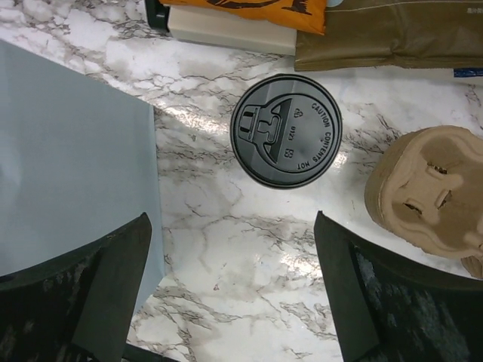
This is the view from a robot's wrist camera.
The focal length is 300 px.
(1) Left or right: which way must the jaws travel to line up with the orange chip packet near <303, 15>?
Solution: right
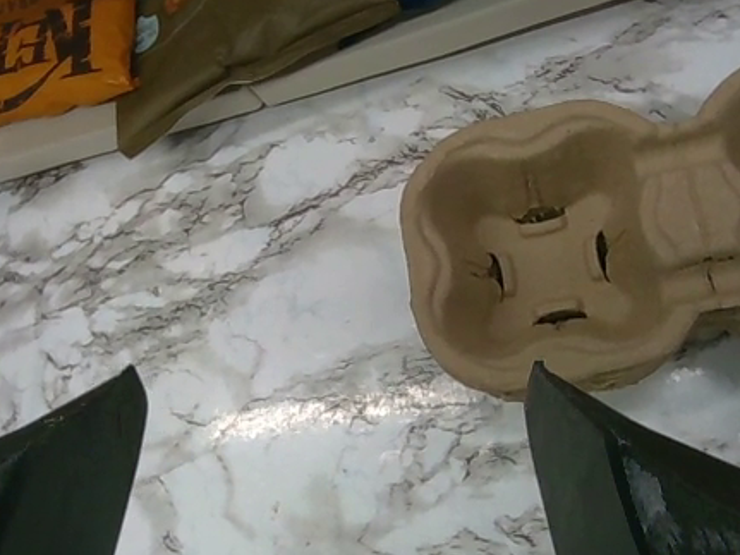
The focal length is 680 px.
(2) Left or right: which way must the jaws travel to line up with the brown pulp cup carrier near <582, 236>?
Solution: right
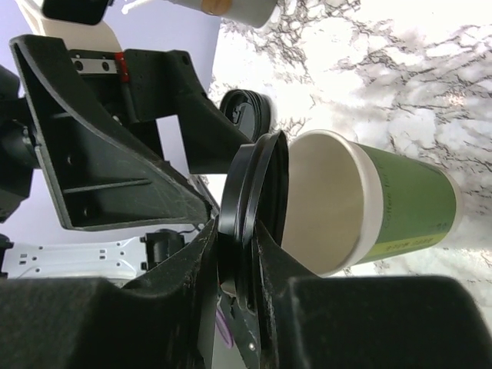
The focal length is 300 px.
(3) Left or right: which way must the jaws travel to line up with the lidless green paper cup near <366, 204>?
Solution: right
